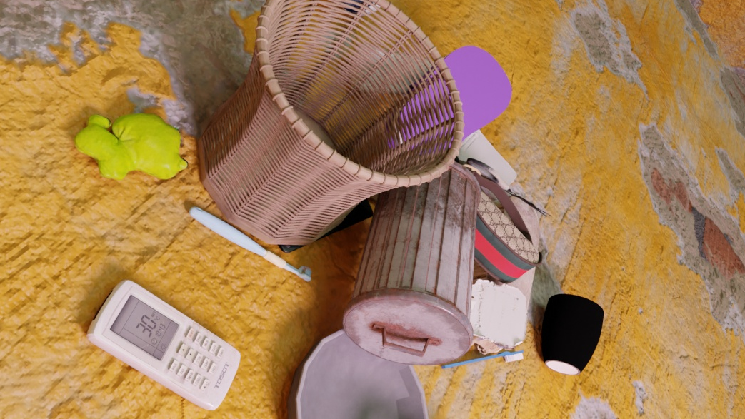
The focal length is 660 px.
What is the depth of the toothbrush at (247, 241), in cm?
69.2
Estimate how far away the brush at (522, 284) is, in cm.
94.3
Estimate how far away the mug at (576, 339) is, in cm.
98.5
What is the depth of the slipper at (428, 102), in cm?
86.0
